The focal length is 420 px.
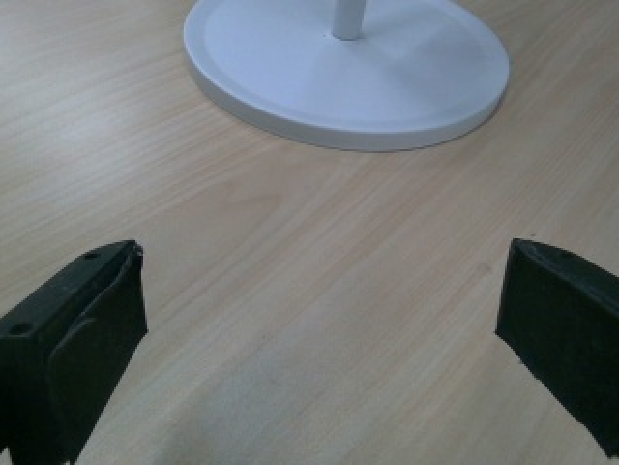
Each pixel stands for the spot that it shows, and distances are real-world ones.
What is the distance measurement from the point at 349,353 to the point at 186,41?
0.206m

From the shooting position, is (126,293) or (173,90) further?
(173,90)

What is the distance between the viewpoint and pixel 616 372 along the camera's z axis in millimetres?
69

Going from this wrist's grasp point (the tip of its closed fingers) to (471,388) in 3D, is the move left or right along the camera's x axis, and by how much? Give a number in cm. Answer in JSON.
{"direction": "right", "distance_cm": 5.4}

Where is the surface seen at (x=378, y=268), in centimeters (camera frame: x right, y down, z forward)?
(2.8, 1.5, 17.7)

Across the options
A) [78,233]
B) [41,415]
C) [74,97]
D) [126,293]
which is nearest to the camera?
[41,415]

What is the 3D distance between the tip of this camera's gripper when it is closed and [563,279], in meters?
0.056

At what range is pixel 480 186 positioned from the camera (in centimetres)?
21.5

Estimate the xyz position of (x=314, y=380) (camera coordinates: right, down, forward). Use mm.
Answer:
(1, 51, 145)

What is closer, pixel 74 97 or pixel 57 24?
pixel 74 97

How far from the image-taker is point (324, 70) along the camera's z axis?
247 millimetres

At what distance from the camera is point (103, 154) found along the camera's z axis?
20.1 centimetres

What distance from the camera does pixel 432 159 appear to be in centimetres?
22.4

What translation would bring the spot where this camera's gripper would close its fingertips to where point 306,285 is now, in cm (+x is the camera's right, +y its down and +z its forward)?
(-0.3, 1.4, 5.5)

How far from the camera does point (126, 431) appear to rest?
12.8 centimetres

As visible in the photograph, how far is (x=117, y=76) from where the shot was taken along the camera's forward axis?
0.241m

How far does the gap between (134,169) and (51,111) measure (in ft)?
0.222

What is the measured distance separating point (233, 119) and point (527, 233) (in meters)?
0.157

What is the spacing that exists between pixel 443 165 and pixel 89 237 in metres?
0.173

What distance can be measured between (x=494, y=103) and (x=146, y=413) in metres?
0.235

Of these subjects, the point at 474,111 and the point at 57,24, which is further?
the point at 57,24

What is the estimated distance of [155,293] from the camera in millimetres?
158

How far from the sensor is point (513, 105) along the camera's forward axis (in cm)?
26.3

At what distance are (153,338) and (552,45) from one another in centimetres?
33.8

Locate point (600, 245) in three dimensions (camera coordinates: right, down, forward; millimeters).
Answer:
(132, 6, 199)

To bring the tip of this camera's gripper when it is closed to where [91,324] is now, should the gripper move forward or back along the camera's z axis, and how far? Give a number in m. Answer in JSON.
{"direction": "back", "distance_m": 0.043}

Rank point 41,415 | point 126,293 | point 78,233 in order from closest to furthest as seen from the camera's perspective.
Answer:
1. point 41,415
2. point 126,293
3. point 78,233
